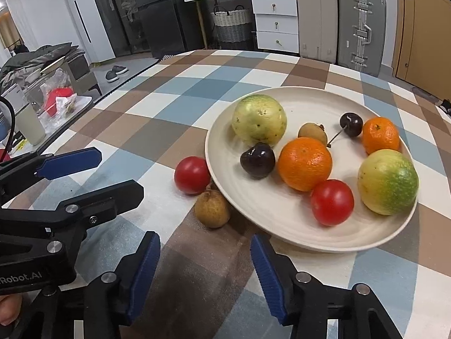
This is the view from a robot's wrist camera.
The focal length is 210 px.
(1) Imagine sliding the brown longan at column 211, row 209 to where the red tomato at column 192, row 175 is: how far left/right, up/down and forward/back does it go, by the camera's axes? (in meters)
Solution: Left 0.015 m / up 0.026 m / forward 0.021 m
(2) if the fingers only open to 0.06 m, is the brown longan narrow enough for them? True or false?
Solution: True
